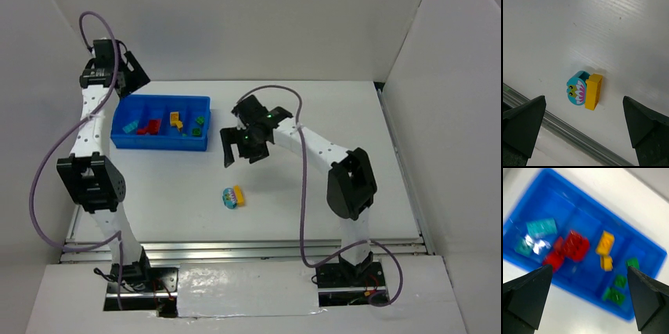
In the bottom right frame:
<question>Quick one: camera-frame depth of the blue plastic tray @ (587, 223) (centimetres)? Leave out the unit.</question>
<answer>38.5</answer>
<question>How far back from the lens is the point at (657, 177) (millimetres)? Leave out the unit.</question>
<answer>388</answer>
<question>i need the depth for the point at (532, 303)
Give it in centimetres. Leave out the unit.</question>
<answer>10.7</answer>
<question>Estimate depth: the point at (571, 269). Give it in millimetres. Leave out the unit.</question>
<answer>382</answer>
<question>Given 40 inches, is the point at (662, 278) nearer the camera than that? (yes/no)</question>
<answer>Yes.</answer>
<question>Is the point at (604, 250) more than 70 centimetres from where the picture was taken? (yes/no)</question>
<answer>No.</answer>
